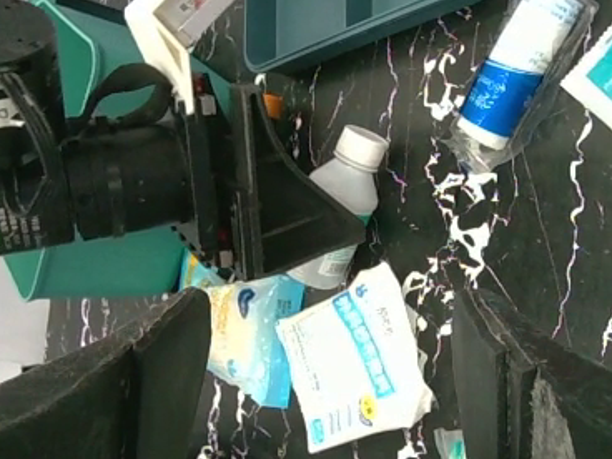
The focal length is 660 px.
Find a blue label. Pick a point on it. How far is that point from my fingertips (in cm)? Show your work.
Where the fingertips would meet: at (329, 299), depth ≈ 14.9 cm
Blue label: at (503, 90), depth ≈ 32.9 cm
Forward = object depth - fingertip depth = 32.9 - 14.9 = 18.0 cm
Right of the fingertips ≈ 7.7 cm
Down from the fingertips ≈ -8.5 cm
Distance = √(forward² + right² + down²) = √(18.0² + 7.7² + (-8.5)²) = 21.3 cm
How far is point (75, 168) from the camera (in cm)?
30.2
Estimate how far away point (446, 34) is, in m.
0.393
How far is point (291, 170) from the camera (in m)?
0.344
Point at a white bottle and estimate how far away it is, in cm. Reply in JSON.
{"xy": [348, 177], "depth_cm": 39.7}
